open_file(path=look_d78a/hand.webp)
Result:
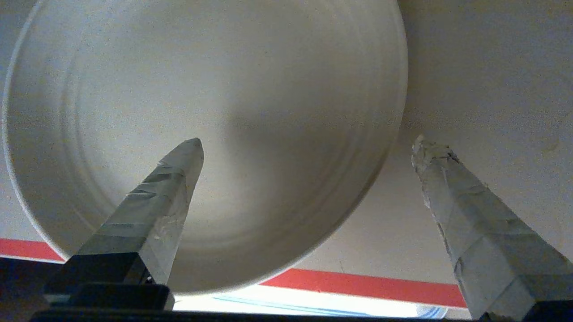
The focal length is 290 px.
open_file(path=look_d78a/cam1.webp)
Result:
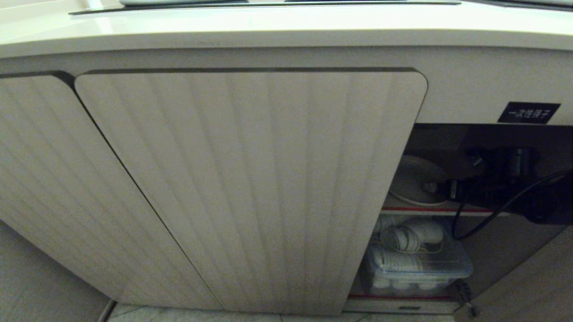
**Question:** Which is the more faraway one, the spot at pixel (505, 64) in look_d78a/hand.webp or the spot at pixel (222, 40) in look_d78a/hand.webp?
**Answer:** The spot at pixel (222, 40) in look_d78a/hand.webp

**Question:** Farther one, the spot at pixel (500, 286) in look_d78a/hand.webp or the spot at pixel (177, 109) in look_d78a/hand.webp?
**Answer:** The spot at pixel (177, 109) in look_d78a/hand.webp

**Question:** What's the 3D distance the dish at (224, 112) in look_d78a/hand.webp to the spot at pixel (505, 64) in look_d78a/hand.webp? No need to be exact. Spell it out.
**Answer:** Six inches

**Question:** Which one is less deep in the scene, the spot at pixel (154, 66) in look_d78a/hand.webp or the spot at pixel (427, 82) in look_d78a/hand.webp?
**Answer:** The spot at pixel (427, 82) in look_d78a/hand.webp

